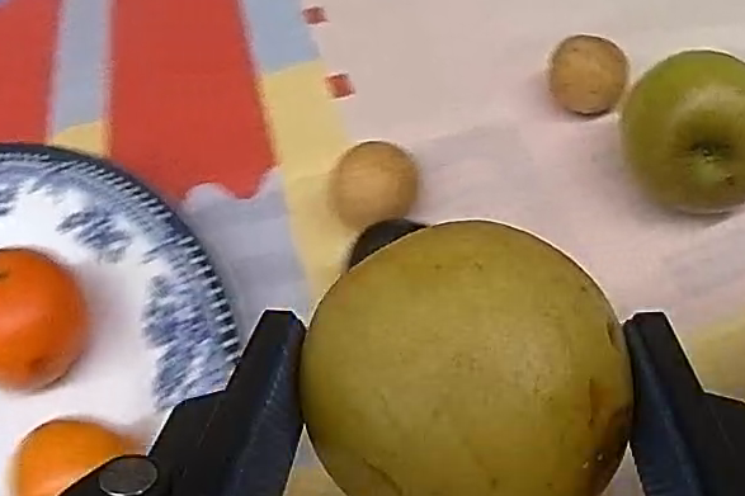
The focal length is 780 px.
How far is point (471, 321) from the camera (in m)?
0.096
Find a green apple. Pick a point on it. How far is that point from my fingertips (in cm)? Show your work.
Where the fingertips would meet: at (460, 335), depth ≈ 13.1 cm
Green apple: at (699, 124), depth ≈ 20.8 cm
Forward = object depth − fingertip depth = 20.8 − 13.1 = 7.7 cm
Right of the fingertips ≈ 6.6 cm
Down from the fingertips ≈ -3.7 cm
Distance = √(forward² + right² + down²) = √(7.7² + 6.6² + (-3.7)²) = 10.8 cm
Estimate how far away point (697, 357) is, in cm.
19.8
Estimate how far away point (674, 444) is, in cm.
8.5
